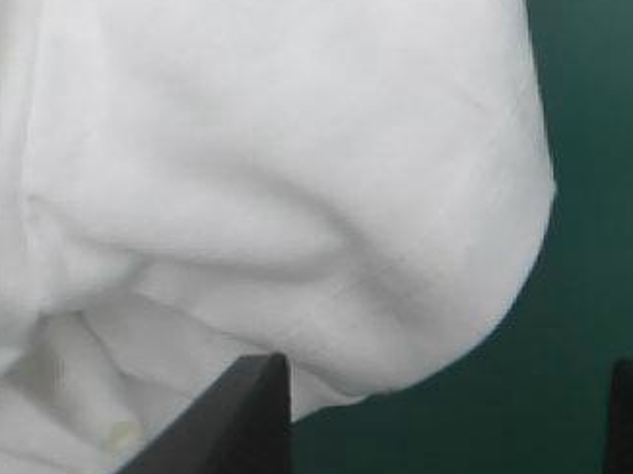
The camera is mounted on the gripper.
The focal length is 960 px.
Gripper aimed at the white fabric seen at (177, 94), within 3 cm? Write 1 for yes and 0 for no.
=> 0
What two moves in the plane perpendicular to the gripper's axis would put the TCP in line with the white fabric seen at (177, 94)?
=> 5.0 cm left, then 2.4 cm up
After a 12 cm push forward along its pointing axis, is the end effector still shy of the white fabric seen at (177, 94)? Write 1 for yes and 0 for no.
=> 0
